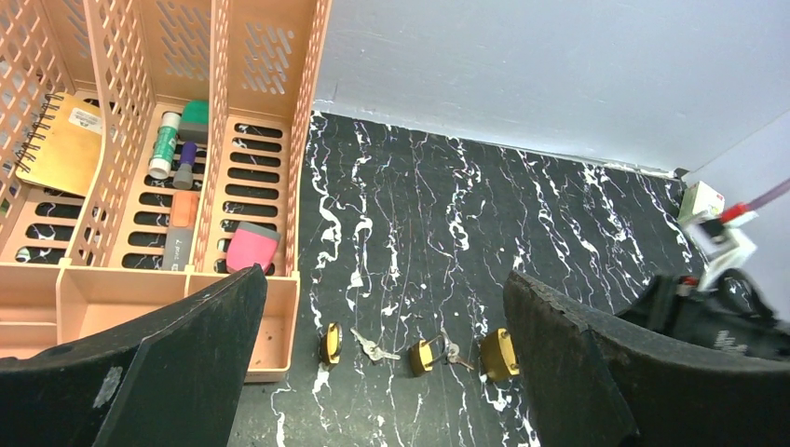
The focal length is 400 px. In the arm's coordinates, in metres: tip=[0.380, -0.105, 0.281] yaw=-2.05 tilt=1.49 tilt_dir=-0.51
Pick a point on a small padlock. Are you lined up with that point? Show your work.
Small padlock: at (497, 354)
Going straight down, the gripper lands at: (285, 408)
Error right in the picture ≈ 0.204 m
Error up in the picture ≈ 0.057 m
Picture right, in the arm's axes = (cos(yaw), sin(yaw)) = (cos(-2.05), sin(-2.05)) = (-0.461, -0.887)
Picture up, in the arm's axes = (-sin(yaw), cos(yaw)) = (0.887, -0.461)
Move = error right × picture right + error up × picture up = 0.204 × (-0.461, -0.887) + 0.057 × (0.887, -0.461) = (-0.043, -0.207) m
Target = tip + move = (0.380, -0.105) + (-0.043, -0.207) = (0.337, -0.312) m
Distance to move = √((-0.043)² + (-0.207)²) = 0.211 m
Lined up (within 0.02 m)? 0.211 ≥ 0.02, so no
